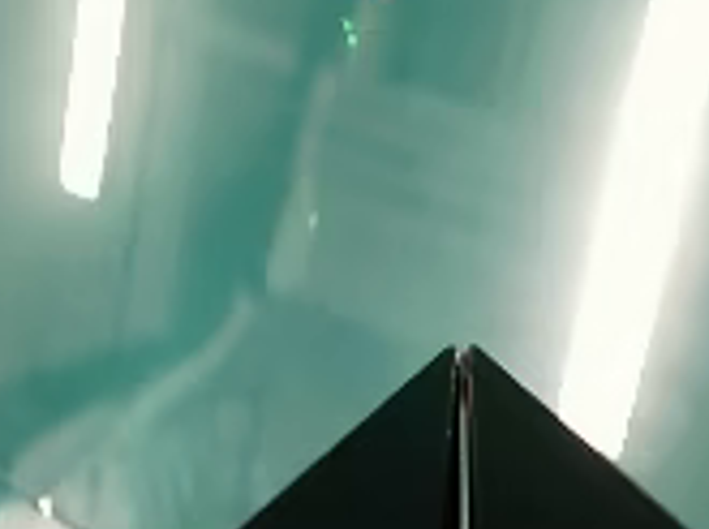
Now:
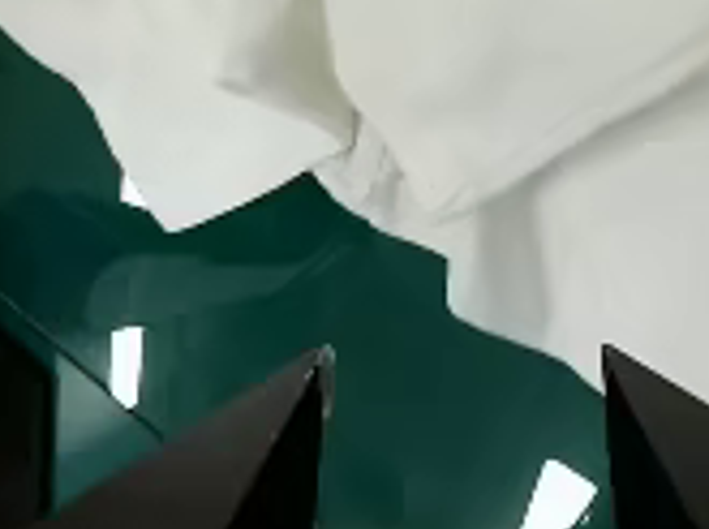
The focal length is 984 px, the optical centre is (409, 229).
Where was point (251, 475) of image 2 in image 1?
on the gripper
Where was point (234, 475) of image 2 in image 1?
on the gripper
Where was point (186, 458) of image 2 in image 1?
on the gripper
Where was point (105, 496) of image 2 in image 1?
on the gripper
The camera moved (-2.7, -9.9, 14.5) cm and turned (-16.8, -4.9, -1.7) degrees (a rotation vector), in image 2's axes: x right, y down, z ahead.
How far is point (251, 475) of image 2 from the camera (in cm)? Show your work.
Match in image 1: it moves with the camera, so can't triangulate
Estimated depth ≈ 12.4 cm
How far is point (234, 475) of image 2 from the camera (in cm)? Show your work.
Match in image 1: it moves with the camera, so can't triangulate
Estimated depth ≈ 11.8 cm
